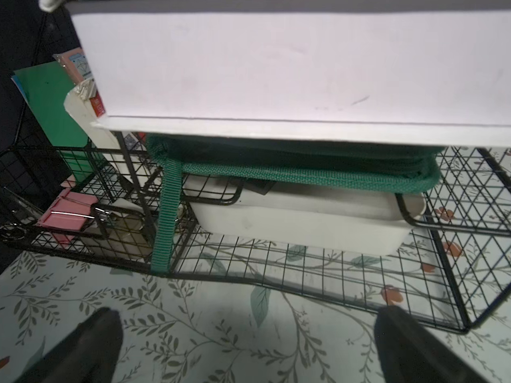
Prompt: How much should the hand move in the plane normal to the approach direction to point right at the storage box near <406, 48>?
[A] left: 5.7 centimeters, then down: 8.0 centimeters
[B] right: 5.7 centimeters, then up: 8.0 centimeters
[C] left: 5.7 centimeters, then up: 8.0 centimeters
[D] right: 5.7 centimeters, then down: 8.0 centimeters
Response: [B]

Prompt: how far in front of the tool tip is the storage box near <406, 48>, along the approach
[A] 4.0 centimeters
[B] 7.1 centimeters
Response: [A]

